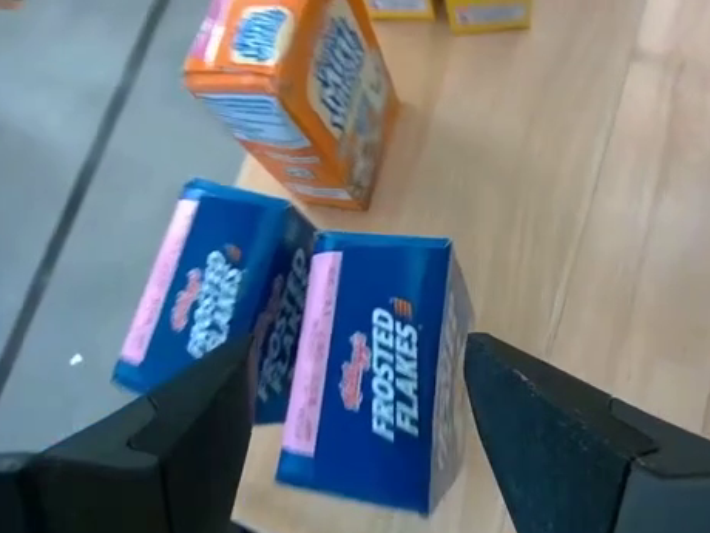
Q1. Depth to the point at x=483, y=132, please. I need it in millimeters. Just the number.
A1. 272

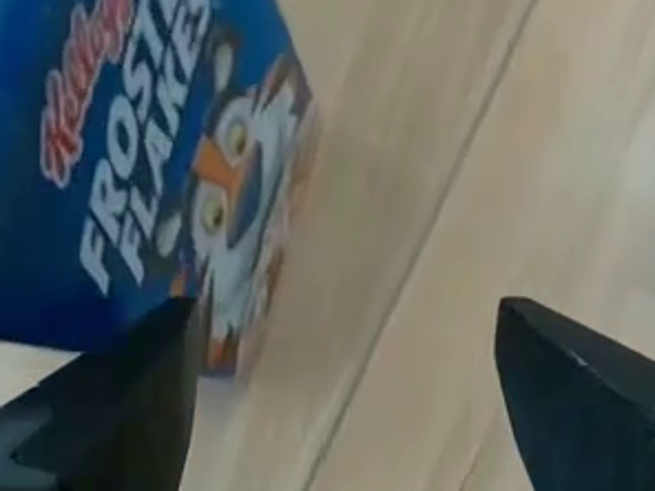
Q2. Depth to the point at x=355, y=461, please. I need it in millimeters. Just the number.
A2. 313

